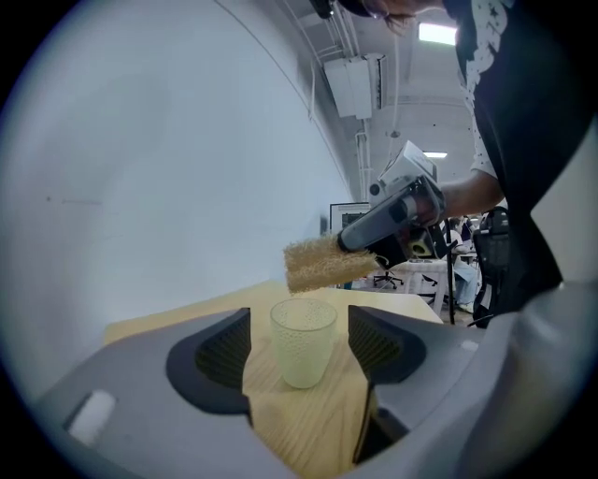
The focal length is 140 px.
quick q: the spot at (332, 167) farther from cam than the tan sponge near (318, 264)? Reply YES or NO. YES
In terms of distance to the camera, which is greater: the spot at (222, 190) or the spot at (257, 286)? spot at (257, 286)
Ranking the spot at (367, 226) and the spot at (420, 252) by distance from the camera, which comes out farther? spot at (420, 252)
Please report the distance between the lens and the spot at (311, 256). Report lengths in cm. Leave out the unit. 13.8
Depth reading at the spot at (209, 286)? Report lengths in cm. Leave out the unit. 38.1
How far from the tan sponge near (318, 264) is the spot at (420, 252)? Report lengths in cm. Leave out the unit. 14.6
